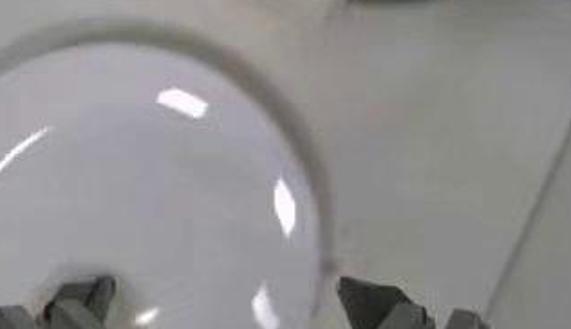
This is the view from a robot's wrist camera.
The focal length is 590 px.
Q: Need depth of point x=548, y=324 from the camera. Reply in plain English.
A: It's about 54.4 cm away.
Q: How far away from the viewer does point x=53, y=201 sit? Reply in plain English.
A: Approximately 42.9 cm.
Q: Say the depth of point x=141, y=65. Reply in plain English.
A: I'd say 42.2 cm.
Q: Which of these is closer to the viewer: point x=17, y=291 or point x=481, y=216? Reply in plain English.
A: point x=17, y=291
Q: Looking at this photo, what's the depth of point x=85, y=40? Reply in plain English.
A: Somewhere near 43.3 cm.
